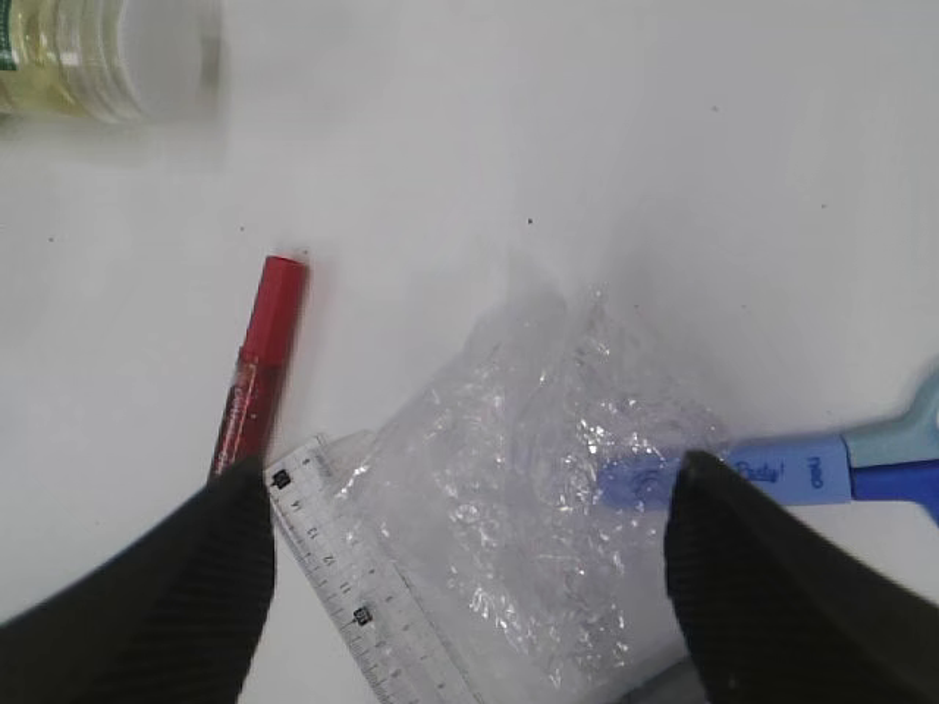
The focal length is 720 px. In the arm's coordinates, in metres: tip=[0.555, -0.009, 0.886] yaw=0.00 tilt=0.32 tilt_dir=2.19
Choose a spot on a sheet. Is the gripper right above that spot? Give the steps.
Sheet: at (542, 483)
Going straight down, the gripper lands at: (521, 356)
Error right in the image ≈ 0.007 m
Error up in the image ≈ -0.038 m
Image right, in the arm's axes = (cos(yaw), sin(yaw)) = (cos(0.00), sin(0.00)) = (1.000, 0.000)
Image up, in the arm's axes = (-sin(yaw), cos(yaw)) = (0.000, 1.000)
Move = error right · image right + error up · image up = 0.007 · (1.000, 0.000) + (-0.038) · (0.000, 1.000) = (0.007, -0.038) m
Target = tip + move = (0.555, -0.009) + (0.007, -0.038) = (0.562, -0.047) m
Distance to move = √(0.007² + (-0.038)²) = 0.039 m
Lined up (within 0.02 m)? 0.039 ≥ 0.02, so no
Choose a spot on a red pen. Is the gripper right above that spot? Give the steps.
Red pen: at (257, 374)
Going straight down, the gripper lands at: (521, 356)
Error right in the image ≈ -0.080 m
Error up in the image ≈ -0.006 m
Image right, in the arm's axes = (cos(yaw), sin(yaw)) = (cos(0.00), sin(0.00)) = (1.000, 0.000)
Image up, in the arm's axes = (-sin(yaw), cos(yaw)) = (0.000, 1.000)
Move = error right · image right + error up · image up = -0.080 · (1.000, 0.000) + (-0.006) · (0.000, 1.000) = (-0.080, -0.006) m
Target = tip + move = (0.555, -0.009) + (-0.080, -0.006) = (0.475, -0.015) m
Distance to move = √((-0.080)² + (-0.006)²) = 0.080 m
Lined up (within 0.02 m)? 0.080 ≥ 0.02, so no
